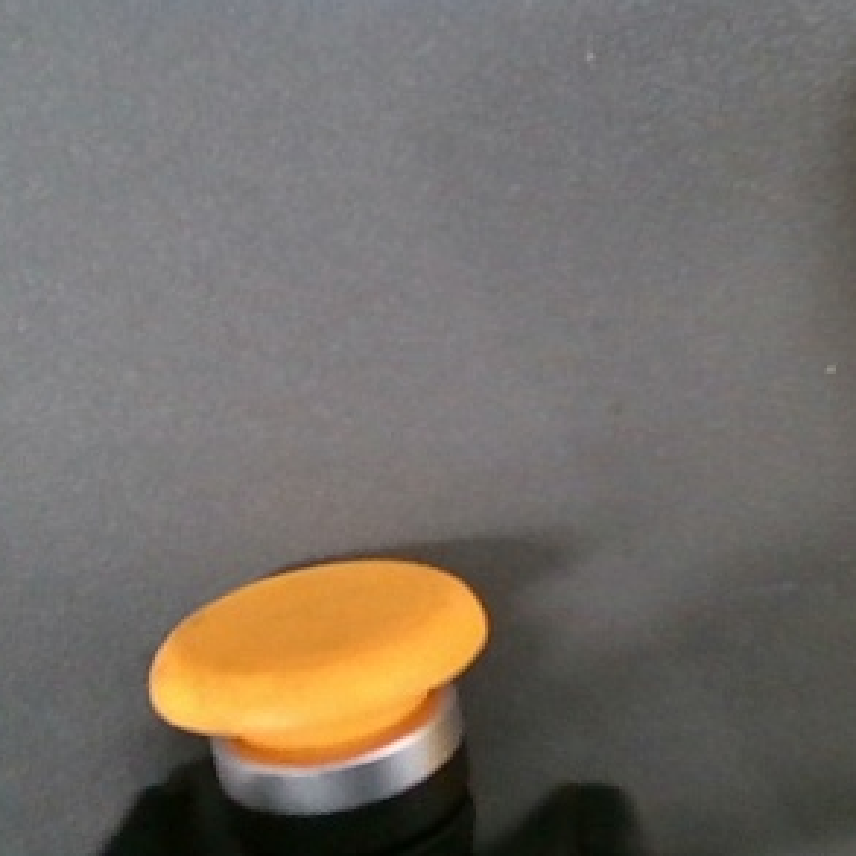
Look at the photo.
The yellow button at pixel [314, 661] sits 12.4 centimetres from the camera.
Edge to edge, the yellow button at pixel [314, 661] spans 3.7 centimetres.
